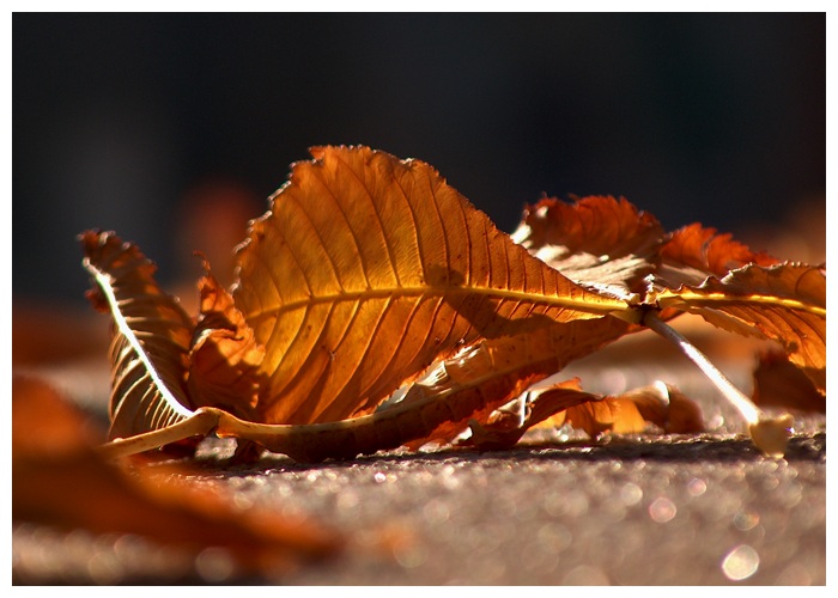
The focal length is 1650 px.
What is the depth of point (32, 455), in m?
0.352
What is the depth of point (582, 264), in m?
0.515
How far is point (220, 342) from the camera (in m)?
0.481
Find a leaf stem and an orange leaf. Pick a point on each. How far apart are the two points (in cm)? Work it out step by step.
Leaf stem: at (746, 408), depth ≈ 41.5 cm
Orange leaf: at (381, 284), depth ≈ 47.6 cm
Offset in the image plane ≈ 9.9 cm
Depth offset = 47.6 − 41.5 = 6.1 cm
Straight-line distance = √(offset in the image plane² + depth offset²) = √(9.9² + 6.1²) = 11.6 cm
